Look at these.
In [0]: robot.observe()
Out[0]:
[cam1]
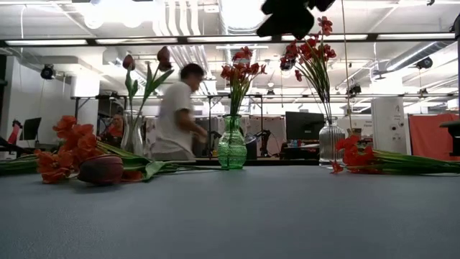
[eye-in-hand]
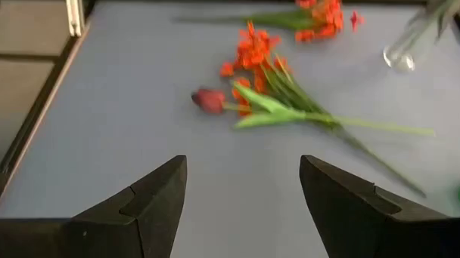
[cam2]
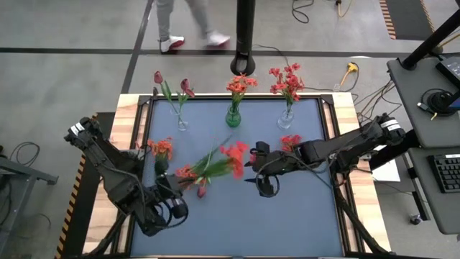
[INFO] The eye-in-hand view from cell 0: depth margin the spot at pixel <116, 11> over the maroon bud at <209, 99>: 15 centimetres
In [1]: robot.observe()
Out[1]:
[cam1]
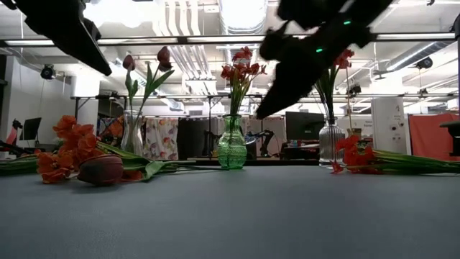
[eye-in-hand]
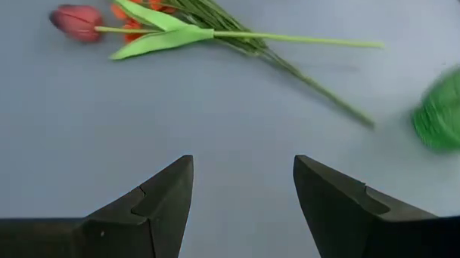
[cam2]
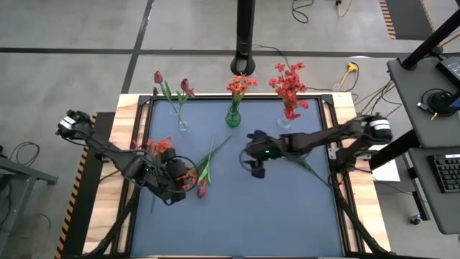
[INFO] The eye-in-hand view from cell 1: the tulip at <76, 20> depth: 22 centimetres
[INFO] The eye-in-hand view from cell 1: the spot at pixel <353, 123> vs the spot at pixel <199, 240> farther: The spot at pixel <353, 123>
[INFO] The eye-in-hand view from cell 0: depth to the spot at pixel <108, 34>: 45 centimetres
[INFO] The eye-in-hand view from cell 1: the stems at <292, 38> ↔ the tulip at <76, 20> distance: 22 centimetres
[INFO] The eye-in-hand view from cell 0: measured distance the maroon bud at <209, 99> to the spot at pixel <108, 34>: 27 centimetres
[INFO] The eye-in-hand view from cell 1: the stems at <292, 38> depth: 26 centimetres
